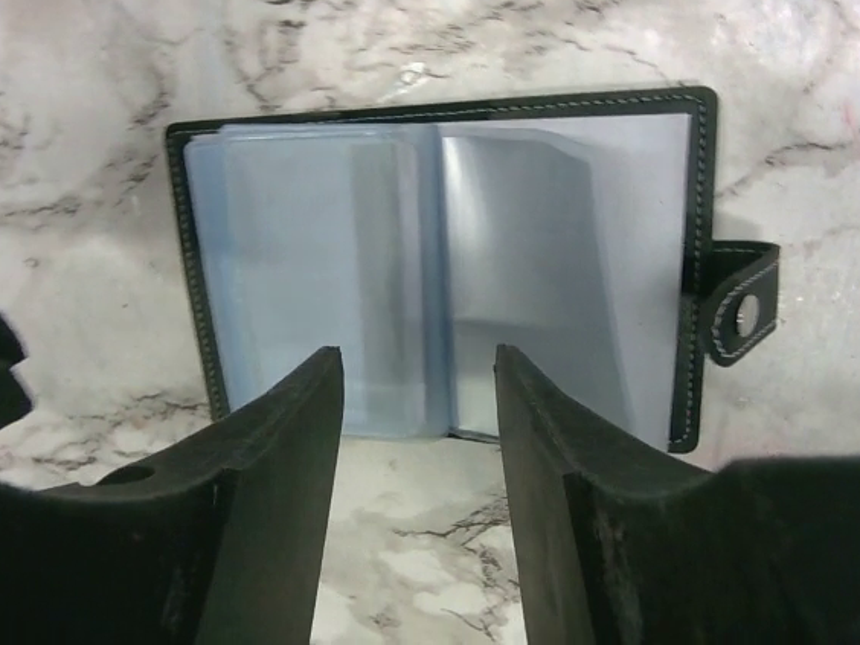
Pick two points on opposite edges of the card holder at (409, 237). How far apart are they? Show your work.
Actual size: about 17.1 cm
Edges: (191, 300), (777, 263)
Size in pixels = sqrt((777 - 191)^2 + (300 - 263)^2) = 587 px
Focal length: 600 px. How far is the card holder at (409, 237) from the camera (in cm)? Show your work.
Depth = focal length * actual size / size in pixels = 600 * 17.1 / 587 = 17.5 cm
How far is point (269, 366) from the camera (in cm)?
19.1
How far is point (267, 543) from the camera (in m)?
0.08
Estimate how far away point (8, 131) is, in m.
0.20
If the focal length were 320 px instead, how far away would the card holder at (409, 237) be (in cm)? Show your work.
Depth = focal length * actual size / size in pixels = 320 * 17.1 / 587 = 9.3 cm
